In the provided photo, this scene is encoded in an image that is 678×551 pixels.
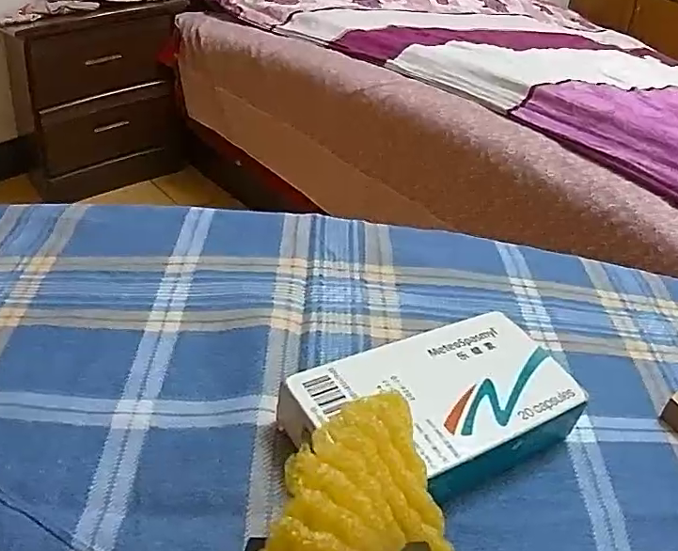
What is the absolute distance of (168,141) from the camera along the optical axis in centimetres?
157.4

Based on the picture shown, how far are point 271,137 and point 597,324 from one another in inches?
41.99

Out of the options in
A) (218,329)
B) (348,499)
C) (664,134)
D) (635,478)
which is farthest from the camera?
(664,134)

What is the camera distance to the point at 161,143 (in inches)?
61.34

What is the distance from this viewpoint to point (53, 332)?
0.665 feet

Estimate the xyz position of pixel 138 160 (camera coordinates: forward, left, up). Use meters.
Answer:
(1.541, 0.552, 0.342)

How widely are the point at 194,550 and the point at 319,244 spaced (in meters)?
0.16

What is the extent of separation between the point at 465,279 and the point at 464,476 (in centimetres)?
12.1

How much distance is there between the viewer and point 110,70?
136.9 centimetres

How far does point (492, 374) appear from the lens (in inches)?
6.95

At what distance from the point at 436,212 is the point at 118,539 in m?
0.81

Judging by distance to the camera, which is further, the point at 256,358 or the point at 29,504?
the point at 256,358

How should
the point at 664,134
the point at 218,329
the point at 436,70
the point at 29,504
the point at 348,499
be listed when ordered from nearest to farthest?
the point at 348,499 < the point at 29,504 < the point at 218,329 < the point at 664,134 < the point at 436,70

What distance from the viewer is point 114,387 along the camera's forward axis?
18.2 centimetres

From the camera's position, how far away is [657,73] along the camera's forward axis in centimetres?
139.2

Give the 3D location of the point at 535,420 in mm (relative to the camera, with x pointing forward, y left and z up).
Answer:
(162, -59, -42)

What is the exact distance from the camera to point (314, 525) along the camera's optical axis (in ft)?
0.33

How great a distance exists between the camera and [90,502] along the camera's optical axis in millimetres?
144

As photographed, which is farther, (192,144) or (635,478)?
(192,144)

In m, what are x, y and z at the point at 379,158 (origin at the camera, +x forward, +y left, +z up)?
(0.979, -0.068, 0.202)

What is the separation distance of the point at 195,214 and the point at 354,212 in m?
0.80

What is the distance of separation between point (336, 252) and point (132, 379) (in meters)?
0.11
